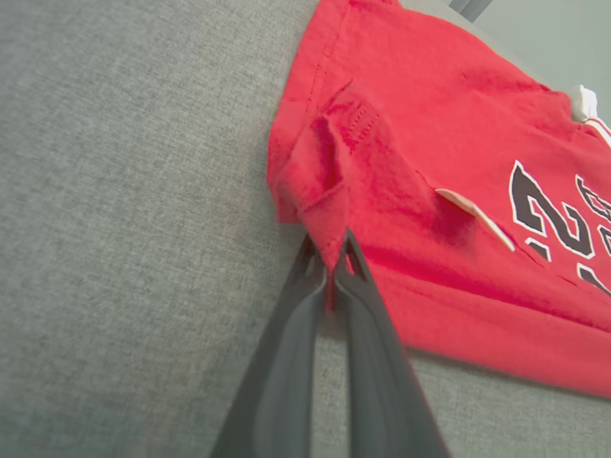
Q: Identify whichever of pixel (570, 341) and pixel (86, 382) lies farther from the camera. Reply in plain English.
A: Pixel (570, 341) is further away.
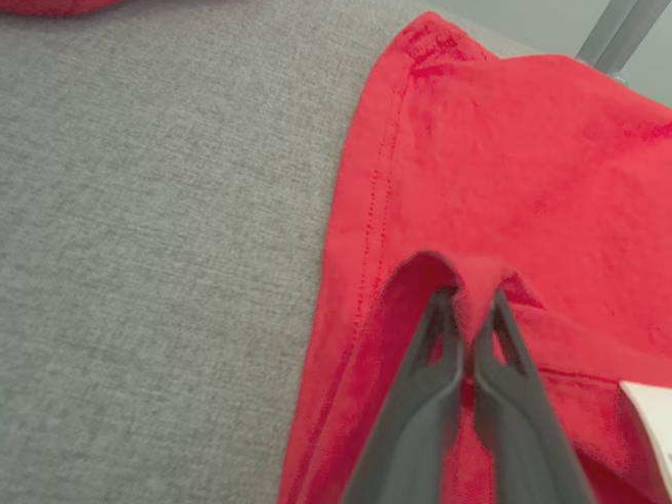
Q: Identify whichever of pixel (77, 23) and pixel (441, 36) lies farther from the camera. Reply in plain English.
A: Pixel (441, 36) is further away.
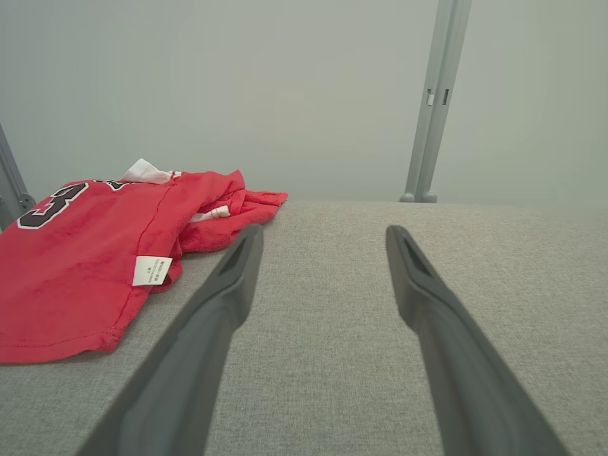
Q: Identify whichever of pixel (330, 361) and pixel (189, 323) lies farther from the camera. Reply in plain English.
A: Pixel (330, 361) is further away.
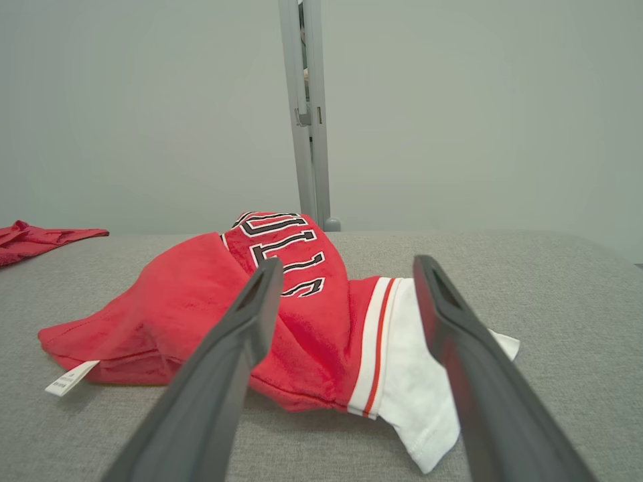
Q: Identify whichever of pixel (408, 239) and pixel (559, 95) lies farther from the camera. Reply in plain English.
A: Pixel (559, 95) is further away.
